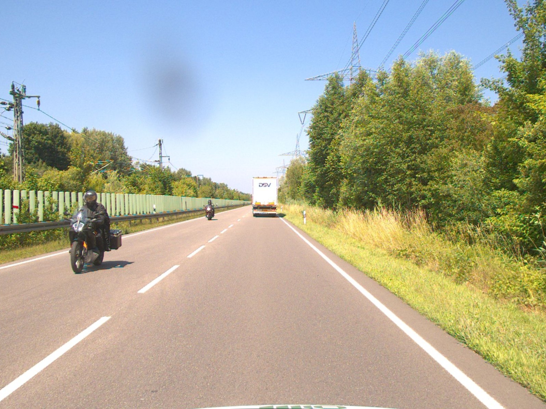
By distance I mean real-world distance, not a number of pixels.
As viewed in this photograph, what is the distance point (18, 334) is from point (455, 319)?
17.2 feet

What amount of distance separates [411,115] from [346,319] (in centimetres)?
1995

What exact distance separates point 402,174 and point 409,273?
50.4 ft

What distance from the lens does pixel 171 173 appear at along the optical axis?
60444mm

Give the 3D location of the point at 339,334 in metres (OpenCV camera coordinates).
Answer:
(0.78, 1.46, 6.47)

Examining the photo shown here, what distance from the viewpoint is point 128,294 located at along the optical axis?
9.02m

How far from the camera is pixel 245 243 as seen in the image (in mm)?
20859

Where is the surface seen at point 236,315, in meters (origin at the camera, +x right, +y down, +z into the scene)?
(-0.49, 1.45, 7.54)

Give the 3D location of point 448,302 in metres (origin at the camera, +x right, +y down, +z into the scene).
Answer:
(2.54, 1.36, 7.97)

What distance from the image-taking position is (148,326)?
267 inches

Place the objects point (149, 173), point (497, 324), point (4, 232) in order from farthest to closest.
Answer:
point (149, 173) → point (4, 232) → point (497, 324)

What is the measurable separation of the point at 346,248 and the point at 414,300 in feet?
29.8

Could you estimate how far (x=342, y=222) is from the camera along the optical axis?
28.6m

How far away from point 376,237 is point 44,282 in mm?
11868

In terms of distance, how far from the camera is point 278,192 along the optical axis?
55.3 metres

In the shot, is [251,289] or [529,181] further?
[529,181]

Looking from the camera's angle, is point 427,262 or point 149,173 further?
point 149,173

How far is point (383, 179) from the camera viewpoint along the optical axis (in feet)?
98.2

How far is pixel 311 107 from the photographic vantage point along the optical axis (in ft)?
152

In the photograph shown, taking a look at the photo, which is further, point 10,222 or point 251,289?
point 10,222

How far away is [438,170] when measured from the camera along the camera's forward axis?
25.2 m

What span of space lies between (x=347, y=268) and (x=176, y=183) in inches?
2444

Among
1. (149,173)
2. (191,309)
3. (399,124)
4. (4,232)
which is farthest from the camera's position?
(149,173)
